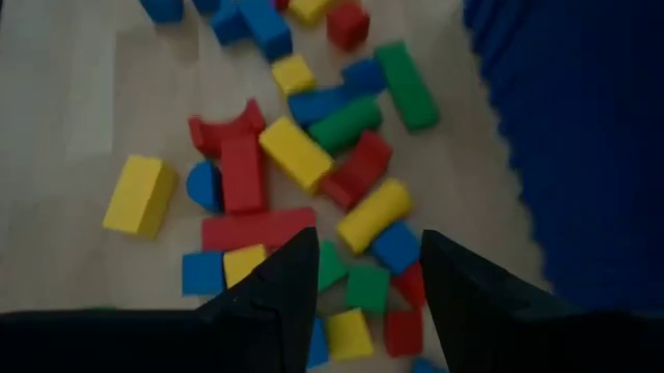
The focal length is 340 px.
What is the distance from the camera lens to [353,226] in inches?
9.84

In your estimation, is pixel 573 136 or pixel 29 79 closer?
pixel 573 136

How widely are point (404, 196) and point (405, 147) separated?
0.208ft

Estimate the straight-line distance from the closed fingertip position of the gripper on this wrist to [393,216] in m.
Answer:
0.149

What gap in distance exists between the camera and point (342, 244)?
0.272 m

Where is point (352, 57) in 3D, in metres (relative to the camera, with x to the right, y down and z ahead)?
(0.017, -0.129, 0.334)

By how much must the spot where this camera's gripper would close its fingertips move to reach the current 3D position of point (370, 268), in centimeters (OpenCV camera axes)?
(1.5, 4.0, 13.2)

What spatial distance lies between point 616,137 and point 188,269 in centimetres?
27.5

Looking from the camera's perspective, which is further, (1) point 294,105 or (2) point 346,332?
(1) point 294,105

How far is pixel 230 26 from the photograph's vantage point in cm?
32.0

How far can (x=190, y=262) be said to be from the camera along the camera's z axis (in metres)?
0.244

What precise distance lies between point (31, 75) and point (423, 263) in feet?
1.373

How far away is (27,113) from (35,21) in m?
0.110

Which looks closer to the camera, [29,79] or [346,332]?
[346,332]

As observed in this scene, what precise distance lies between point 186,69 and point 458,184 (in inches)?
11.03

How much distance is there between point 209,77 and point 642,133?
0.328 m

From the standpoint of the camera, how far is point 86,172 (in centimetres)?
29.7

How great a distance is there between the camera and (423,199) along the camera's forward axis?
28.5 cm

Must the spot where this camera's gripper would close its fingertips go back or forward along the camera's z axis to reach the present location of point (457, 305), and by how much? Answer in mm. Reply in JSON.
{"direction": "back", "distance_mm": 32}

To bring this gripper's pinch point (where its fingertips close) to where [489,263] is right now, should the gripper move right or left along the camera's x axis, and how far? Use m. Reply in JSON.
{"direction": "right", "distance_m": 0.026}

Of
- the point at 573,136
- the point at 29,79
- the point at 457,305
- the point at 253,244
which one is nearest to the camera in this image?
the point at 457,305

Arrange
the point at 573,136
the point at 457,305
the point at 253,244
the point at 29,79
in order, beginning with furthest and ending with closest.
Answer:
1. the point at 29,79
2. the point at 253,244
3. the point at 573,136
4. the point at 457,305

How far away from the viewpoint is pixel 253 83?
1.067 feet

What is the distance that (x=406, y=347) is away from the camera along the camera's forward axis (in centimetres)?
23.5

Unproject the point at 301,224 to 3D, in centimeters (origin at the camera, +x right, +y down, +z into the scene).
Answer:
(-2.7, 2.9, 26.5)

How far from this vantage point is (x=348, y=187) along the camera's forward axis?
0.265 meters

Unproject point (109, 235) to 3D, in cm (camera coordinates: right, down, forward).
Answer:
(-19.0, 4.1, 28.0)
